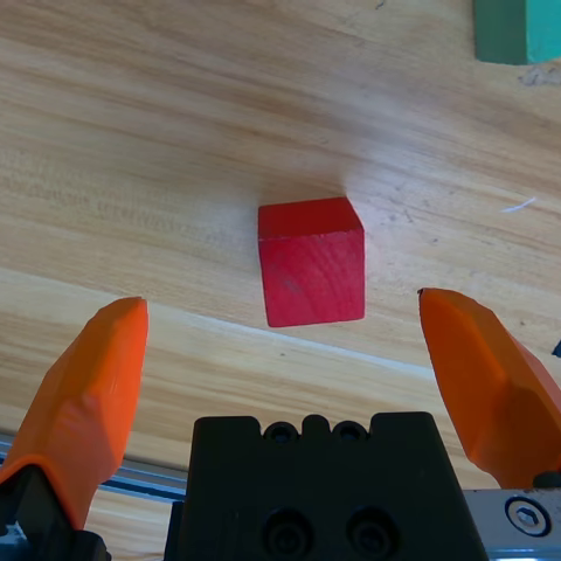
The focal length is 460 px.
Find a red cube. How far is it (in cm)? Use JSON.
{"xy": [310, 239], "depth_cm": 17.1}
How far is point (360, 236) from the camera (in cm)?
17.1
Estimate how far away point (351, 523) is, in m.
0.06
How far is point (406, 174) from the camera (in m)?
0.20
